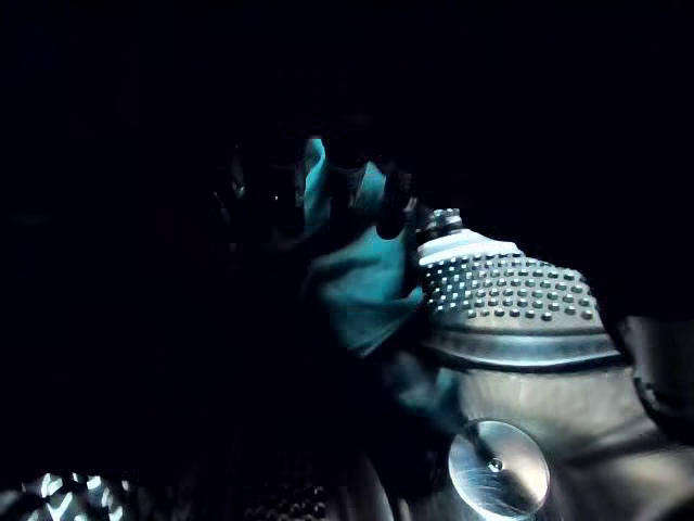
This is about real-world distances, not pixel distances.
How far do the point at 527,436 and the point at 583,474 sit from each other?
0.020 meters

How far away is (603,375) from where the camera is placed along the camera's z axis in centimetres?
12.5

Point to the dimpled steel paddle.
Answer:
[505,287]

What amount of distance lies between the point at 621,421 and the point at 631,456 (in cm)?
1.1

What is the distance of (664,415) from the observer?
83 mm

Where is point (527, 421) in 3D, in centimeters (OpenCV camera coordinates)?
(6.6, 5.8, 12.8)

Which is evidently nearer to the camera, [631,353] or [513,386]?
[631,353]

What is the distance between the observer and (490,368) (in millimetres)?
139

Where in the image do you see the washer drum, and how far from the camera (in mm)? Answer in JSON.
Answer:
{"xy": [564, 391], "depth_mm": 127}

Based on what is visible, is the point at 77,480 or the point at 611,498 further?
the point at 611,498

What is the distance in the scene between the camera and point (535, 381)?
13.2 cm

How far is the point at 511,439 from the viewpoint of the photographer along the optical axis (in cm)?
12.7

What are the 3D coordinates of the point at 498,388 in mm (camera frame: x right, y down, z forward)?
(58, 47, 135)

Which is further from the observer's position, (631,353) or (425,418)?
(425,418)

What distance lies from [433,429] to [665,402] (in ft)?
0.241

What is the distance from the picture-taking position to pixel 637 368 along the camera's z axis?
3.24 inches

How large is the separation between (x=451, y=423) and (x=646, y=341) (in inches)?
3.03

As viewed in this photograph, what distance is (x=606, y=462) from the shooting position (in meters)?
0.115

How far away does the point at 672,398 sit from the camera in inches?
3.14
